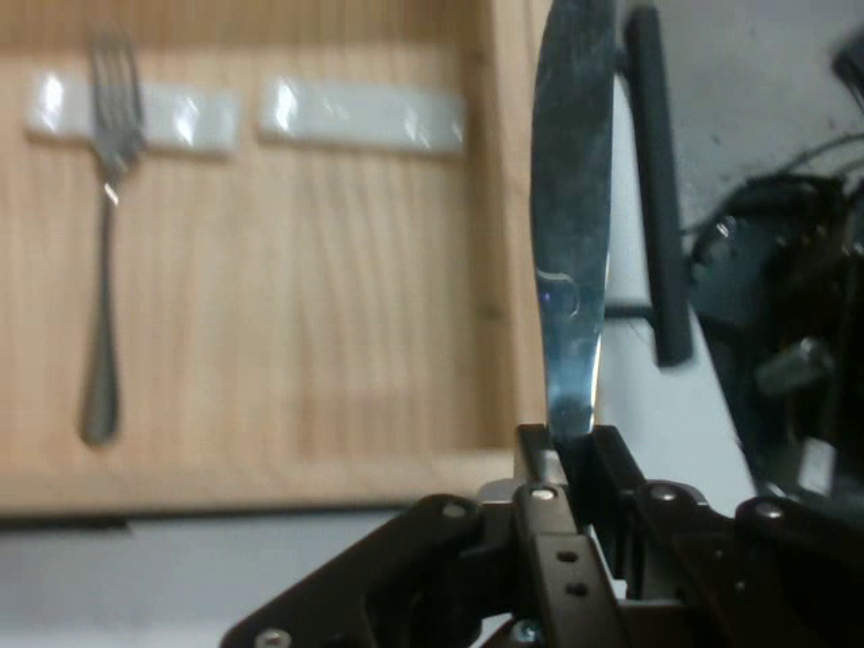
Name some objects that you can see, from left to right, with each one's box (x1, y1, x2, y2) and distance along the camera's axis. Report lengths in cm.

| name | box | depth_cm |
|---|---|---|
| wooden tray | [0, 0, 549, 514] | 42.8 |
| white plastic block | [27, 72, 240, 155] | 44.4 |
| silver fork | [82, 32, 144, 446] | 44.3 |
| white plastic block | [259, 78, 466, 154] | 44.7 |
| black handle | [625, 7, 693, 367] | 38.8 |

